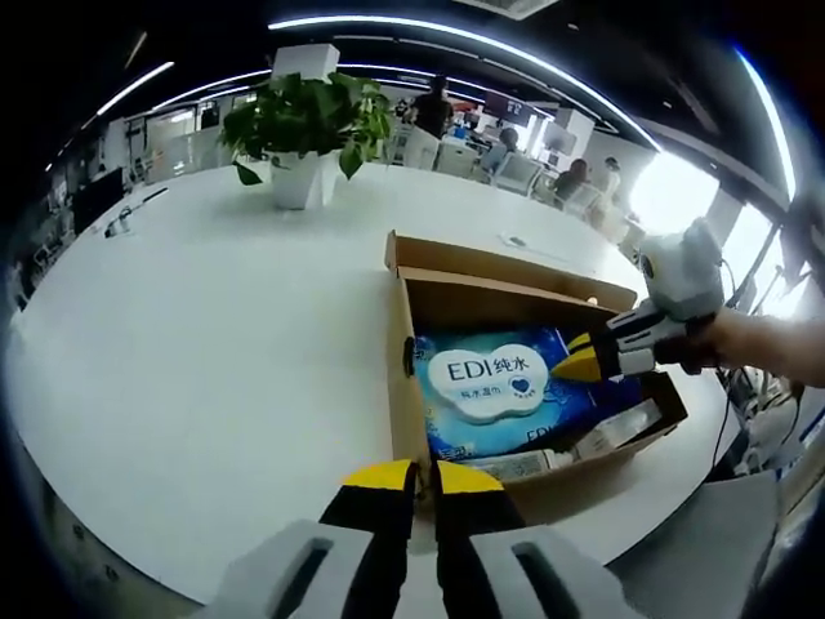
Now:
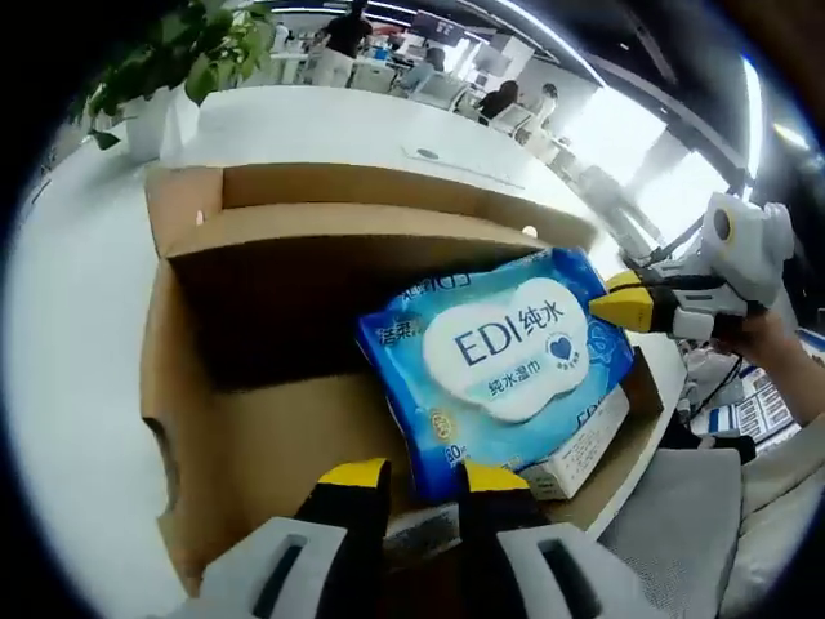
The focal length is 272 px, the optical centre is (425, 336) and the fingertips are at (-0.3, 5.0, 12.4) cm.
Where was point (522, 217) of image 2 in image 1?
[586, 290]
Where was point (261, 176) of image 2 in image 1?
[419, 248]
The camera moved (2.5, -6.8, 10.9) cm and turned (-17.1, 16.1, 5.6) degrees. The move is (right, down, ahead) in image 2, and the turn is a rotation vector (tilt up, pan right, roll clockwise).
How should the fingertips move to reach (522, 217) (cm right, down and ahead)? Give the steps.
In image 1: (586, 290)
Lens distortion: too large to triangulate
Depth by eye ≈ 26.9 cm
Right of the camera ≈ 10.8 cm
Down from the camera ≈ -13.3 cm
Offset = (right, down, depth) − fingertips = (10.8, -13.3, 26.9) − (-0.3, 5.0, 12.4) = (11.1, -18.3, 14.5) cm
Would the fingertips close on that exact spot? no
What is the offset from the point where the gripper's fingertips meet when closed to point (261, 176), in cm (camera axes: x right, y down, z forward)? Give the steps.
In image 1: (419, 248)
Lens distortion: too large to triangulate
Depth by eye ≈ 17.1 cm
Right of the camera ≈ -14.1 cm
Down from the camera ≈ -13.8 cm
Offset = (right, down, depth) − fingertips = (-14.1, -13.8, 17.1) − (-0.3, 5.0, 12.4) = (-13.8, -18.8, 4.7) cm
Would the fingertips close on that exact spot? no
